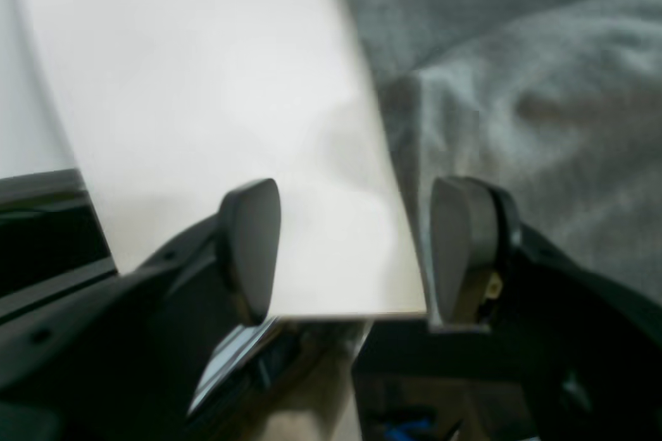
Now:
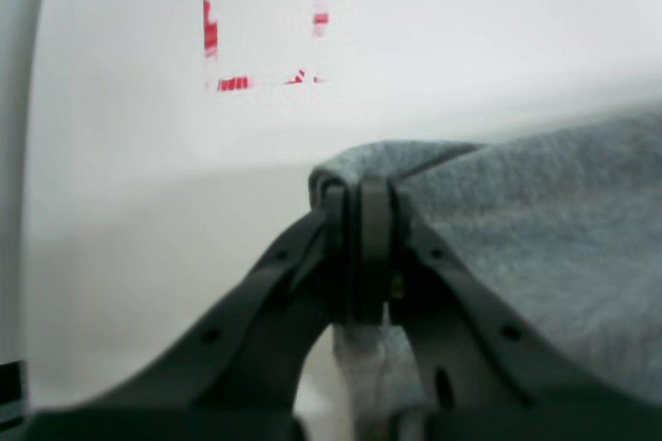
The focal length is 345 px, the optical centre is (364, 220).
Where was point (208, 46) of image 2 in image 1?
out of view
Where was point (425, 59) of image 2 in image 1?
out of view
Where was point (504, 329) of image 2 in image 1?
on the gripper
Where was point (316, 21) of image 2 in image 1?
out of view
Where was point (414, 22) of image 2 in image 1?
out of view
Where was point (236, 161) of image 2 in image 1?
out of view
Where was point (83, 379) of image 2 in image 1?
[100, 104]
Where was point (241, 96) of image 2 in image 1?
out of view
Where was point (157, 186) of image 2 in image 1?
out of view
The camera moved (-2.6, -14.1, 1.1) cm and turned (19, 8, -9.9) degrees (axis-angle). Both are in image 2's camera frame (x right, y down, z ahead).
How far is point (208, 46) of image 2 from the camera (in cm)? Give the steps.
In image 1: out of view, so can't triangulate
Depth ≈ 22.6 cm
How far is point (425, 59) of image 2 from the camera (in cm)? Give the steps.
In image 1: out of view, so can't triangulate
Depth ≈ 20.2 cm
